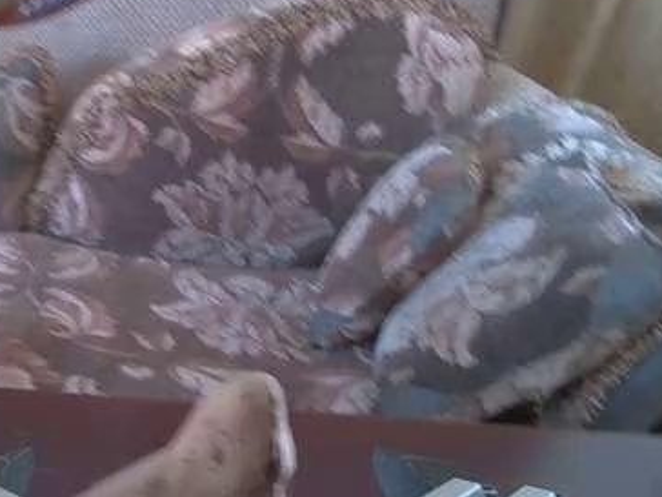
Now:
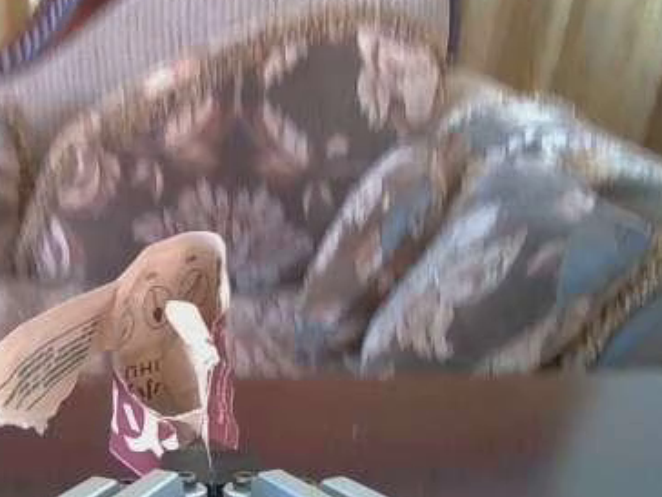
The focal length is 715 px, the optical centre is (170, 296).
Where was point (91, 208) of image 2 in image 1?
[112, 167]
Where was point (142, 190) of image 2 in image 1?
[167, 154]
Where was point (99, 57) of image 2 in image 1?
[133, 8]
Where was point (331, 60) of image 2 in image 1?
[375, 40]
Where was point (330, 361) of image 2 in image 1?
[343, 350]
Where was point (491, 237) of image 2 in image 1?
[527, 250]
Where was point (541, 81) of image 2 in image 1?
[575, 77]
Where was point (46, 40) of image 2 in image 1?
out of view
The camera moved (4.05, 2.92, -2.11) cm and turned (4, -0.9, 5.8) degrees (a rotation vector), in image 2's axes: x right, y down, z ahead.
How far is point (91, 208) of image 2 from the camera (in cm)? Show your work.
Same point in image 1: (112, 167)
Lens distortion: small
Without the rotation = (112, 167) rotated by (-4, 0.9, -5.8) degrees = (114, 224)
Disparity in x = 114 - 91 = 23 px
Pixels from centre = 114 - 170 = -56 px
Depth = (focal length × move right - pixels from centre × move ahead) / disparity = (715 × 4.05 - (-56) × (-2.11)) / 23 = (2895.75 - 118.16) / 23 = 2777.59 / 23 = 120.8 cm
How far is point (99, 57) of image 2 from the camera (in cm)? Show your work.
Same point in image 1: (133, 8)
Lens distortion: small
Without the rotation = (133, 8) rotated by (-4, 0.9, -5.8) degrees = (119, 69)
Disparity in x = 119 - 99 = 20 px
Pixels from centre = 119 - 170 = -51 px
Depth = (focal length × move right - pixels from centre × move ahead) / disparity = (715 × 4.05 - (-51) × (-2.11)) / 20 = (2895.75 - 107.61) / 20 = 2788.14 / 20 = 139.4 cm
